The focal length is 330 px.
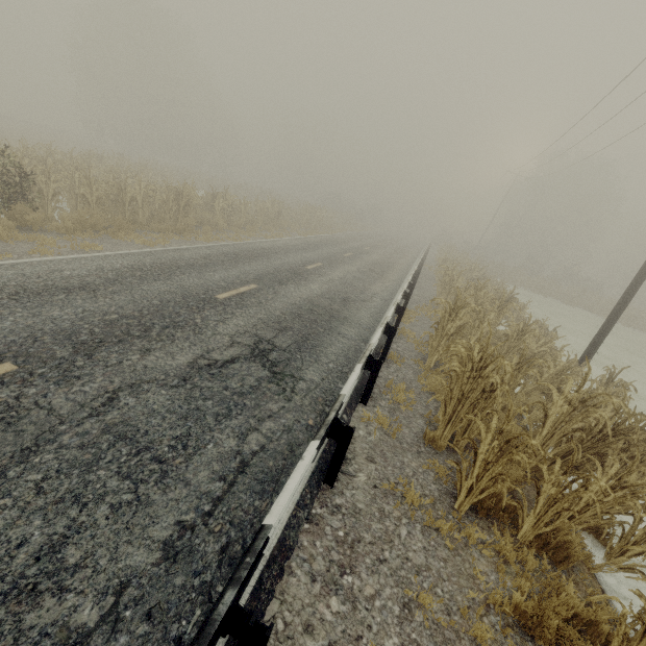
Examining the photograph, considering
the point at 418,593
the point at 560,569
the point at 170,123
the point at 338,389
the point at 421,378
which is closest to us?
the point at 418,593

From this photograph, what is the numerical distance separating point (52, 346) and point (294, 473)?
3.94 m

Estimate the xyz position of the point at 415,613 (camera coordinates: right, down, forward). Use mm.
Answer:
(827, 2604, 2954)

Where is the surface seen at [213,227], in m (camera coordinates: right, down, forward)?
(-5.42, -4.69, 16.55)

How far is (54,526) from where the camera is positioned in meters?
2.61

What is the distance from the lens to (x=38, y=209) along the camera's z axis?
34.5 feet

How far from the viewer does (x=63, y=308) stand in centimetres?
551

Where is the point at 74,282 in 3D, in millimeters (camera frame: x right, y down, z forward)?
(-4846, -776, 6559)

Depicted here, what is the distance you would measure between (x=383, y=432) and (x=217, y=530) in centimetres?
296

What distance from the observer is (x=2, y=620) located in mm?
2074

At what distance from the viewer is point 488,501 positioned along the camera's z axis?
4087mm

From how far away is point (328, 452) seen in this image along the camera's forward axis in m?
4.36

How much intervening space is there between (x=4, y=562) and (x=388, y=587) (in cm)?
304

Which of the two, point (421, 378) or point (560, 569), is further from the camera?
point (421, 378)

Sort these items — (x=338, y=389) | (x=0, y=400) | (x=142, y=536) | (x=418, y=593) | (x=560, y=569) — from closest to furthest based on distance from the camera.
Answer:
(x=142, y=536) → (x=418, y=593) → (x=0, y=400) → (x=560, y=569) → (x=338, y=389)

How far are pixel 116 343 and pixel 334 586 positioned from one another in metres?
4.31

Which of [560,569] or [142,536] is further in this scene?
[560,569]

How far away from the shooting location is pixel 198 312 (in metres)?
6.77

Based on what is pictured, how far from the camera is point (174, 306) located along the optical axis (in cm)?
668

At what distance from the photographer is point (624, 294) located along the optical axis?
33.1 feet
